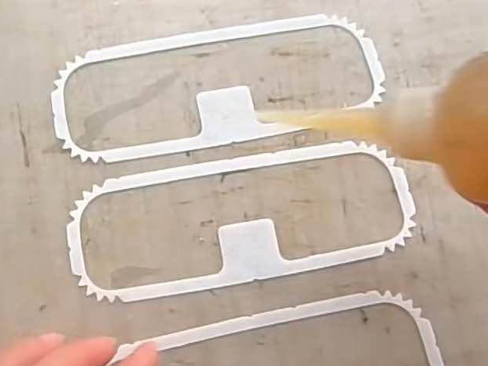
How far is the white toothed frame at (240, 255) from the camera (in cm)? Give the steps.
Opposite edges: (66, 249), (409, 189)
Real size ≈ 19.5 cm
Size in the image = √((409 − 66)² + (249 − 189)²) = 348 px
Focal length ≈ 540 px
Distance from the camera = focal length × real size ÷ size in the image = 540 × 19.5 ÷ 348 = 30.3 cm
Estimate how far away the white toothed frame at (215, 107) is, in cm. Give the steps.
Opposite edges: (52, 115), (380, 59)
Real size ≈ 19.5 cm
Size in the image = √((380 − 52)² + (115 − 59)²) = 333 px
Distance from the camera = focal length × real size ÷ size in the image = 540 × 19.5 ÷ 333 = 31.6 cm
